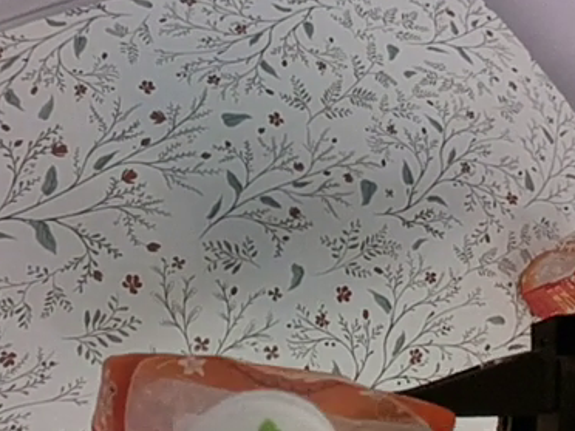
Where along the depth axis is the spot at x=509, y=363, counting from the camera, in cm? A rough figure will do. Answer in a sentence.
Measured from the camera, the spot at x=509, y=363 is 16 centimetres away.

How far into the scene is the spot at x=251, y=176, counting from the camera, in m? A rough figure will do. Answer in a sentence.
The spot at x=251, y=176 appears at a camera distance of 0.52 metres.

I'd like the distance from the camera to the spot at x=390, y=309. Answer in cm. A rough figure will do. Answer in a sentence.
The camera is separated from the spot at x=390, y=309 by 51 centimetres.

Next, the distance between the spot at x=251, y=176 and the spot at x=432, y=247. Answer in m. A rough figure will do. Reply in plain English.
Straight-line distance, the spot at x=251, y=176 to the spot at x=432, y=247: 0.21 metres.

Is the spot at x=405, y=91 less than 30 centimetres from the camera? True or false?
false

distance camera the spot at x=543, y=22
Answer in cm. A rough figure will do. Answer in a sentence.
The spot at x=543, y=22 lies at roughly 79 centimetres from the camera.

